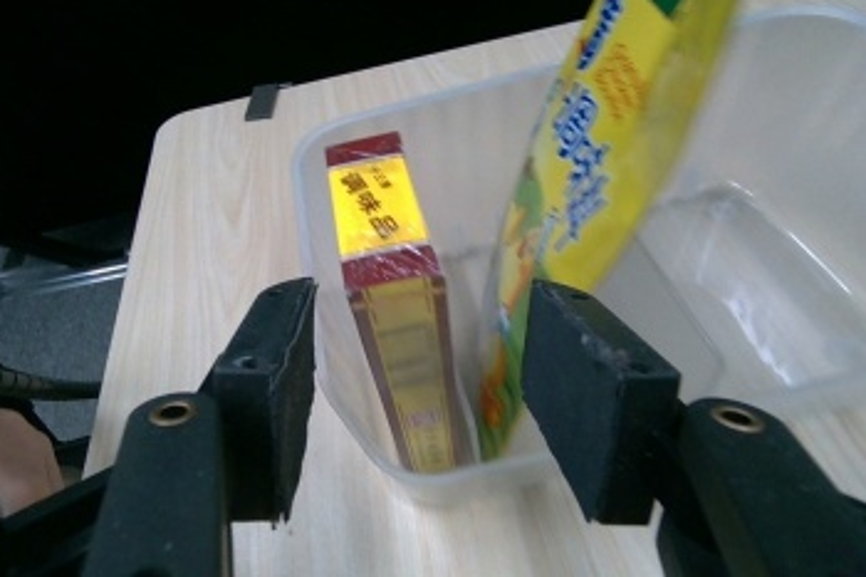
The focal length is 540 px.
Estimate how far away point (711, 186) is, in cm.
28.5
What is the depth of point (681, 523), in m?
0.066
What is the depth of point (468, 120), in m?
0.241
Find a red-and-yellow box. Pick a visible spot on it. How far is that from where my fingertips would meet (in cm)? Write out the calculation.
Where the fingertips would meet: pixel (410, 321), depth ≈ 11.2 cm
Red-and-yellow box: pixel (397, 342), depth ≈ 14.0 cm
Forward = object depth - fingertip depth = 14.0 - 11.2 = 2.8 cm
Right of the fingertips ≈ -0.1 cm
Down from the fingertips ≈ 0.8 cm
Straight-line distance = √(forward² + right² + down²) = √(2.8² + (-0.1)² + 0.8²) = 2.9 cm
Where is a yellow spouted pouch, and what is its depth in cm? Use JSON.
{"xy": [572, 169], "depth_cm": 15.3}
